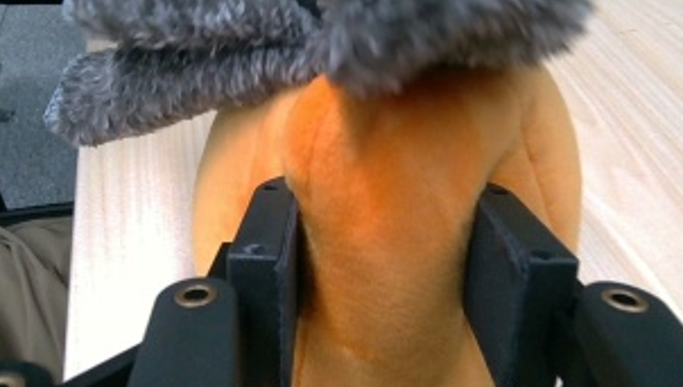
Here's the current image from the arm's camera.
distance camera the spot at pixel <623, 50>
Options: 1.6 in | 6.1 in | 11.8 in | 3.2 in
11.8 in
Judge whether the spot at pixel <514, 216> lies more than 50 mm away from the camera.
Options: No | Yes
Yes
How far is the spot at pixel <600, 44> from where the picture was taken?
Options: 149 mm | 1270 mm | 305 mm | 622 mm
305 mm
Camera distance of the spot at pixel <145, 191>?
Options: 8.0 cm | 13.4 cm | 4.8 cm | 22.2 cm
22.2 cm
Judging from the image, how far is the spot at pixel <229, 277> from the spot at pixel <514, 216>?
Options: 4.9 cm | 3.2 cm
4.9 cm
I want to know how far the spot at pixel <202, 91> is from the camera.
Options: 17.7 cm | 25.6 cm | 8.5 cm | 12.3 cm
12.3 cm
